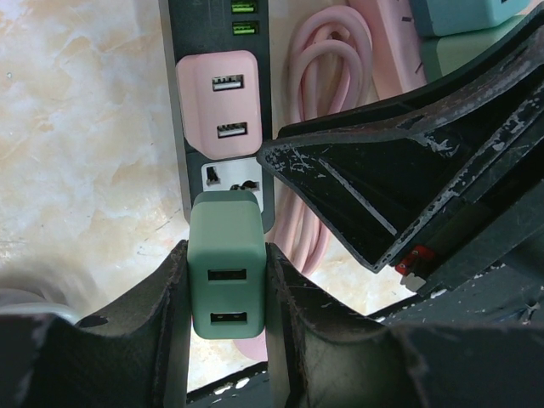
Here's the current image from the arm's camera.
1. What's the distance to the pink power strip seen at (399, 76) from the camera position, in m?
0.211 meters
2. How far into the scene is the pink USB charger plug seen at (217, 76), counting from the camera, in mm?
136 millimeters
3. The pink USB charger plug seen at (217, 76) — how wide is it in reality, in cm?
3.1 centimeters
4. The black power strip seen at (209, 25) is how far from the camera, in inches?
6.8 inches
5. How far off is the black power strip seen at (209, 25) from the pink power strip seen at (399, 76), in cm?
11.6 centimeters
